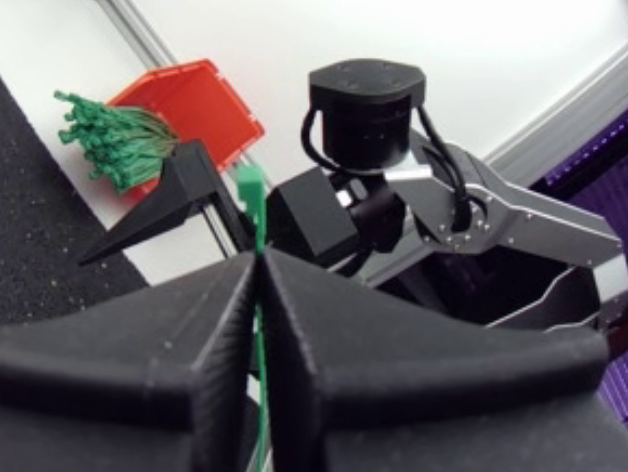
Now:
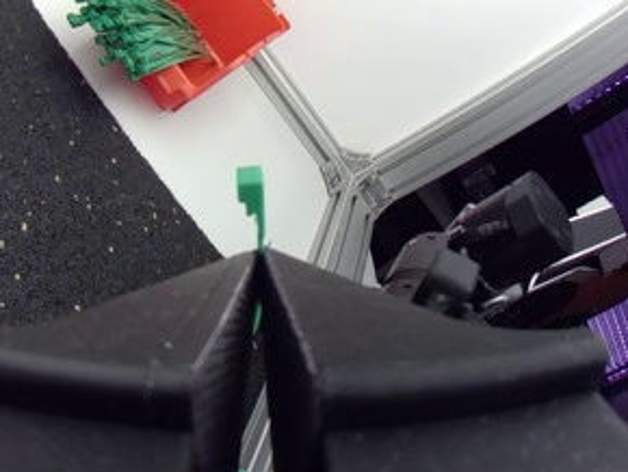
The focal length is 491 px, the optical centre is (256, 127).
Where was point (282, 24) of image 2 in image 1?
[257, 131]
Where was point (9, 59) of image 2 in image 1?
[7, 172]
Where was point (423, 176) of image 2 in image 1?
[403, 261]
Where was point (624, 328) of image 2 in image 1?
[620, 383]
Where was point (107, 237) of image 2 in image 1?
hidden
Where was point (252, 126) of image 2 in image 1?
hidden
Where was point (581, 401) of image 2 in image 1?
on the gripper
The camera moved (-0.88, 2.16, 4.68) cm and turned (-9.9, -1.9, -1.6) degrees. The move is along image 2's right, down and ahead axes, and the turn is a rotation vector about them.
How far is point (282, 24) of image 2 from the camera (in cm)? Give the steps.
Same point in image 1: (257, 131)
Lens distortion: small
Without the rotation = (257, 131) rotated by (9.9, 1.9, 1.6) degrees = (275, 46)
Disparity in y = 46 − 24 = 22 px
Pixels from centre = 46 − 127 = -81 px
Depth = (focal length × move down − pixels from centre × move ahead) / disparity = (491 × 2.16 − (-81) × 4.68) / 22 = (1060.56 − (-379.08)) / 22 = 1439.64 / 22 = 65.4 cm
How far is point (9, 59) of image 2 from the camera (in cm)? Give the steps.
Same point in image 1: (7, 172)
Lens distortion: too large to triangulate
Depth by eye ≈ 40.0 cm
